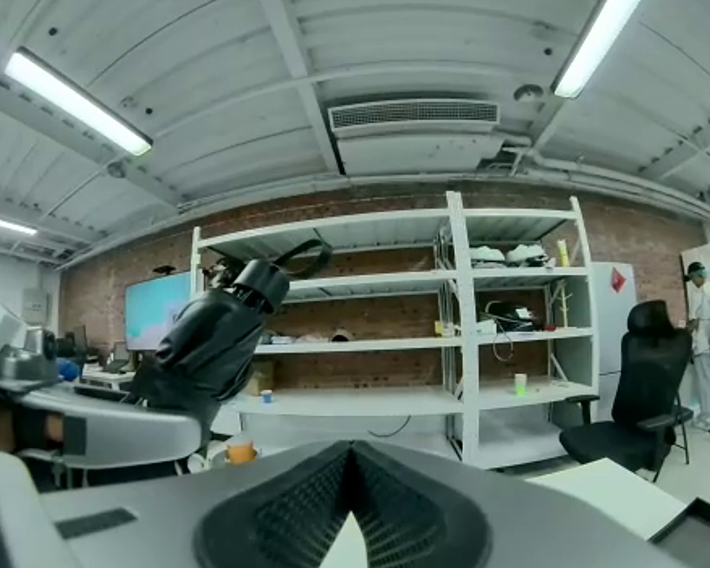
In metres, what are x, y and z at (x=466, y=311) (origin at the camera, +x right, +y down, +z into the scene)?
(0.675, 0.153, 1.393)

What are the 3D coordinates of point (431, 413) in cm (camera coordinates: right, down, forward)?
(47.1, 78.2, 132.1)

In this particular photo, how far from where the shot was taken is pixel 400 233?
6.224 ft

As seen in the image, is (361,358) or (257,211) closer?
(361,358)

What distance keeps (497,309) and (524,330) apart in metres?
0.27

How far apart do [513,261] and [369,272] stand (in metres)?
1.16

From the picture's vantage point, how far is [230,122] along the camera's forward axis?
1842 millimetres

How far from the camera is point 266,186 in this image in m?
2.36

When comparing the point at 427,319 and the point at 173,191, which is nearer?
the point at 427,319

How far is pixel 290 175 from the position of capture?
2623 millimetres

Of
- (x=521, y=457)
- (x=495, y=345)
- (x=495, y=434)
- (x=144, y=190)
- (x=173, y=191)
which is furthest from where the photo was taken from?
(x=173, y=191)

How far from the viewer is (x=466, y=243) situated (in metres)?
1.48

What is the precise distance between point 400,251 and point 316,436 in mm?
1818

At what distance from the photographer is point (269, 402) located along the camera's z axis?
1.52 meters

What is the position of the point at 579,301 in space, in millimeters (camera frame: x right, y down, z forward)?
(1663, 69, 1433)

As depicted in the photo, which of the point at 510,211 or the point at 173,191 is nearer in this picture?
the point at 510,211

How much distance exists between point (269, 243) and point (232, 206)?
1044 mm

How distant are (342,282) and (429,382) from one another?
3.815 ft

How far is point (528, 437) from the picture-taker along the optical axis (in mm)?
1410

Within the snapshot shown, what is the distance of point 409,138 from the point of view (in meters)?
1.79

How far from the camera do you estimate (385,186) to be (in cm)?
234.6

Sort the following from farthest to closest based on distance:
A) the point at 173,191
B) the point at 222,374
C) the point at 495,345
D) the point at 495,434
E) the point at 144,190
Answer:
the point at 173,191
the point at 144,190
the point at 495,345
the point at 495,434
the point at 222,374

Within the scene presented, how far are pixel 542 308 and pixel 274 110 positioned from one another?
2843 millimetres
